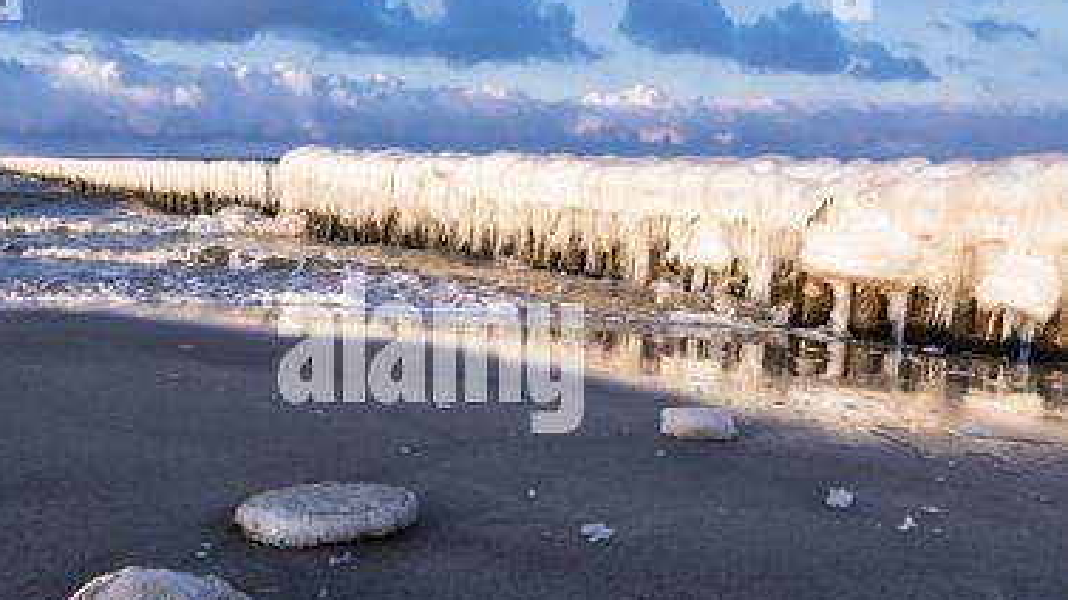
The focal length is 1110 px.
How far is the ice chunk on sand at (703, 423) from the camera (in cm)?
535.9
